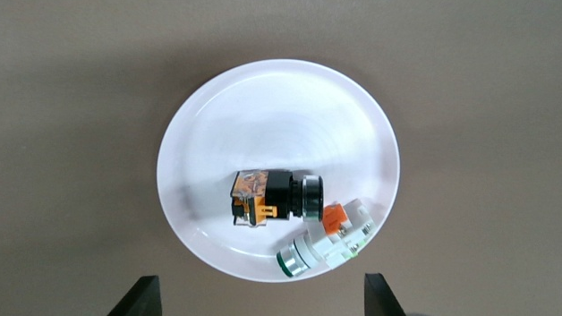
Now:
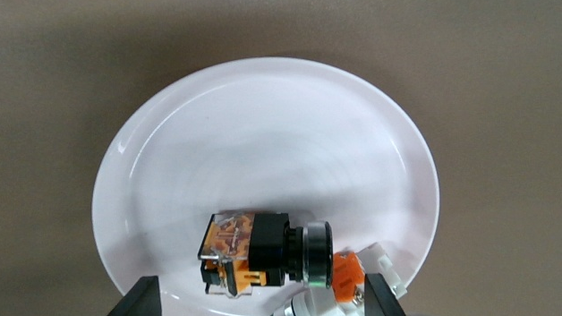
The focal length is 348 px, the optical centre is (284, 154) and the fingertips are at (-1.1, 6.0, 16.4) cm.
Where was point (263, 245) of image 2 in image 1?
[274, 188]
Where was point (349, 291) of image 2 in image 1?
[335, 226]
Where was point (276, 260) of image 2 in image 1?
[284, 197]
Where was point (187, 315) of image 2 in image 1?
[215, 250]
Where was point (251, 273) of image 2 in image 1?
[266, 207]
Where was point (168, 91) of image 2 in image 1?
[209, 84]
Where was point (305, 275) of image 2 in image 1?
[304, 211]
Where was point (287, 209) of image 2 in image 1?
[291, 169]
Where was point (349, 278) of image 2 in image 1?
[336, 219]
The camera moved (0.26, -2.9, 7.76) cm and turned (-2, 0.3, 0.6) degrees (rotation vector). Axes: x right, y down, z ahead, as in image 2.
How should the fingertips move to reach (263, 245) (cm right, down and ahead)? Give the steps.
Match in image 1: (274, 188)
Lens distortion: small
Corrected for the turn = (274, 188) rotated by (2, -0.3, -0.6) degrees = (272, 176)
Parallax in y = 176 - 245 = -69 px
Pixels from centre = 176 - 154 = 22 px
Depth = (focal length · move down - pixels from centre · move ahead) / parallax = (348 · (-2.9) - 22 · 7.76) / (-69) = (-1009.2 - 170.72) / (-69) = -1179.92 / (-69) = 17.1 cm
Right of the camera = (x - centre x) · depth / focal length = (263 - 284) · 17.1 / 348 = -1.0 cm
Down from the camera = (y - centre y) · depth / focal length = (245 - 154) · 17.1 / 348 = 4.5 cm
Offset = (right, down, depth) - fingertips = (-1.0, 4.5, 17.1) - (-1.1, 6.0, 16.4) = (0.1, -1.5, 0.7) cm
Between the fingers? maybe
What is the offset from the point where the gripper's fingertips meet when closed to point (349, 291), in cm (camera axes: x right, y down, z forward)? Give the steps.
Match in image 1: (335, 226)
Lens distortion: small
Corrected for the turn = (335, 226) rotated by (2, -0.3, -0.6) degrees = (333, 213)
Parallax in y = 213 - 291 = -78 px
Pixels from centre = 213 - 154 = 59 px
Depth = (focal length · move down - pixels from centre · move ahead) / parallax = (348 · (-2.9) - 59 · 7.76) / (-78) = (-1009.2 - 457.84) / (-78) = -1467.04 / (-78) = 18.8 cm
Right of the camera = (x - centre x) · depth / focal length = (349 - 284) · 18.8 / 348 = 3.5 cm
Down from the camera = (y - centre y) · depth / focal length = (291 - 154) · 18.8 / 348 = 7.4 cm
Offset = (right, down, depth) - fingertips = (3.5, 7.4, 18.8) - (-1.1, 6.0, 16.4) = (4.6, 1.4, 2.4) cm
Between the fingers? no
